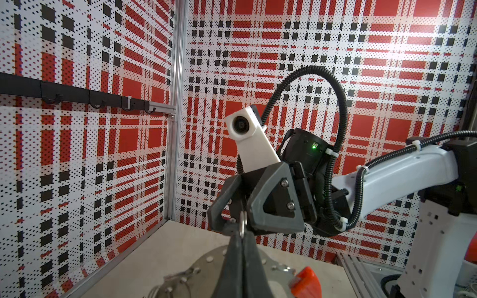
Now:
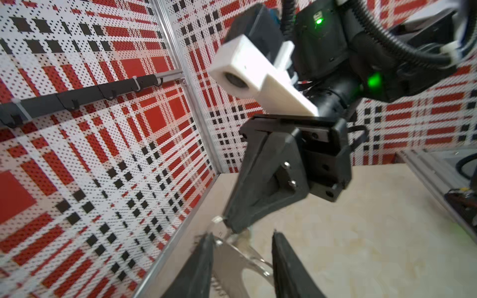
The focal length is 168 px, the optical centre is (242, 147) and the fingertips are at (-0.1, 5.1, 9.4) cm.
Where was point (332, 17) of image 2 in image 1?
[319, 152]
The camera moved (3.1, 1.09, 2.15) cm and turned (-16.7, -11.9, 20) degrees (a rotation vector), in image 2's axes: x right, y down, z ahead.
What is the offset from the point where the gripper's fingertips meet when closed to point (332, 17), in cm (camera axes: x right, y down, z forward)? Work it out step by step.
In image 1: (319, 152)
Lens distortion: small, but non-square pixels can throw off triangulation
Depth ≈ 15.2 cm
Right of the camera ≈ 8.2 cm
Down from the camera ≈ -11.0 cm
From the fingertips = (right, down, depth) - fingertips = (8.2, -11.0, 15.2) - (-0.1, 5.1, 9.4) = (8.3, -16.1, 5.8) cm
If I closed now, would that point be between the fingertips? no
